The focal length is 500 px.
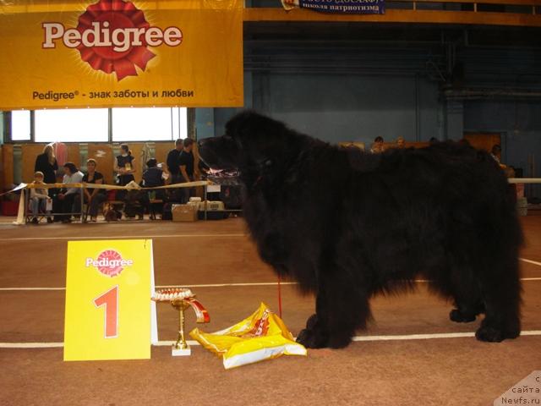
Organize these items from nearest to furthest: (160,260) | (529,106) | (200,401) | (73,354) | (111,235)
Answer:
(200,401) < (73,354) < (160,260) < (111,235) < (529,106)

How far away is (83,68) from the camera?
9.61 metres

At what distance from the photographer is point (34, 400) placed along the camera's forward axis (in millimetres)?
2146

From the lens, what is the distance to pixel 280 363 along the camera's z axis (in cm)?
262

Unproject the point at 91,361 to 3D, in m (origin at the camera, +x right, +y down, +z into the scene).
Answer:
(-0.95, 0.85, 2.69)

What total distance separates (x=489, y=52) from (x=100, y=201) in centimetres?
1360

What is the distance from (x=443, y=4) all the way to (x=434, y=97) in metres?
2.94

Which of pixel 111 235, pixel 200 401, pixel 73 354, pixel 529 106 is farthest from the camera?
pixel 529 106

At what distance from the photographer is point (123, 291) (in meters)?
2.80

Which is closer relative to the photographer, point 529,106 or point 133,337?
point 133,337

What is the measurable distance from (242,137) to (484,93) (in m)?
15.8

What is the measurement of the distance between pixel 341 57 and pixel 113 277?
15.2 meters

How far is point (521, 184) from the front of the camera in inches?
592

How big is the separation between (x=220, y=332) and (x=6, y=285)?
2969 millimetres

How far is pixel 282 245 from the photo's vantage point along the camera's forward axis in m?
2.88

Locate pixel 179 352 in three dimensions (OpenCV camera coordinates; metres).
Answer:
(-0.50, 0.82, 2.76)

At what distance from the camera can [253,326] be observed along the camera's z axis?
2990 mm

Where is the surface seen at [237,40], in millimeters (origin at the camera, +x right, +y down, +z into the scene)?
(-642, -3131, 9711)

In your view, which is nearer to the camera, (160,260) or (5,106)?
(160,260)

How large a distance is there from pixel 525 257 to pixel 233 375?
512cm

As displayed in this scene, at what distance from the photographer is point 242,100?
9.95 metres

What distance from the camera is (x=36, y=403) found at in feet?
6.93
